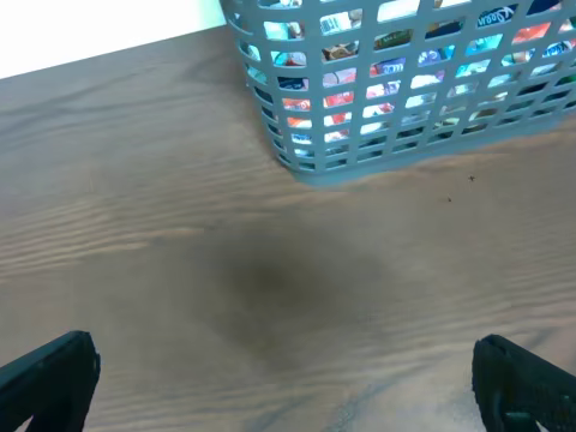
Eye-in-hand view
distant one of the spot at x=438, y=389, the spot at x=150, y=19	the spot at x=150, y=19
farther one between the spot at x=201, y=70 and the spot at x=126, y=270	the spot at x=201, y=70
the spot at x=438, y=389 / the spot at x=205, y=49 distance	21 in
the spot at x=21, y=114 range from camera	21 in
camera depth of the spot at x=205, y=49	23 in
